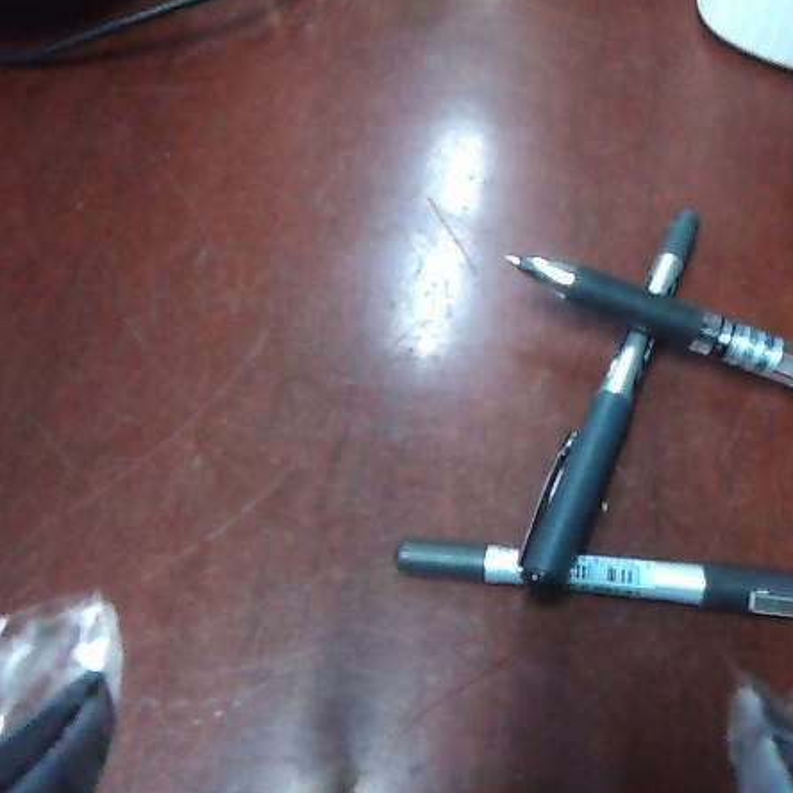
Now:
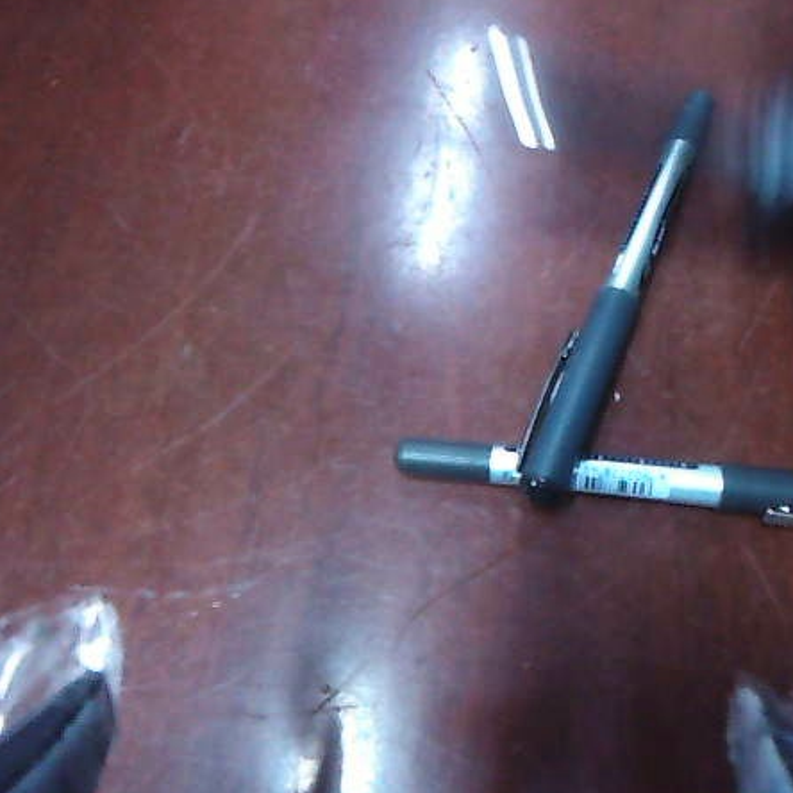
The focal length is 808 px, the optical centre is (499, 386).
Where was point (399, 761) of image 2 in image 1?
out of view
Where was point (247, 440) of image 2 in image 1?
[252, 549]
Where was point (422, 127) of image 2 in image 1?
[422, 250]
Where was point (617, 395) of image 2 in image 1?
[604, 505]
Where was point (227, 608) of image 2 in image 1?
[229, 717]
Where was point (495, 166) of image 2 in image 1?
[490, 287]
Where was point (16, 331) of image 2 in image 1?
[36, 442]
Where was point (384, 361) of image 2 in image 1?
[384, 472]
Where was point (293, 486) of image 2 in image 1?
[295, 595]
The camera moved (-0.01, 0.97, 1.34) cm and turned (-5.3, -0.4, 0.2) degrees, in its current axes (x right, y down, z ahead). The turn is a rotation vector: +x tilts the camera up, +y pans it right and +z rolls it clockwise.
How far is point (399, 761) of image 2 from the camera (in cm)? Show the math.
Same point in image 1: out of view, so can't triangulate
Estimated depth ≈ 17.7 cm
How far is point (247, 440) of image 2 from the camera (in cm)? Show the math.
Same point in image 1: (252, 549)
Lens distortion: small
Without the rotation = (252, 549) rotated by (5.3, 0.4, -0.2) degrees = (262, 473)
Shift in y = 473 - 440 = 33 px
Pixels from centre = 473 - 386 = 87 px
Depth = (focal length × move down - pixels from centre × move ahead) / shift = (808 × 0.97 - 87 × 1.34) / 33 = (783.76 - 116.58) / 33 = 667.18 / 33 = 20.2 cm
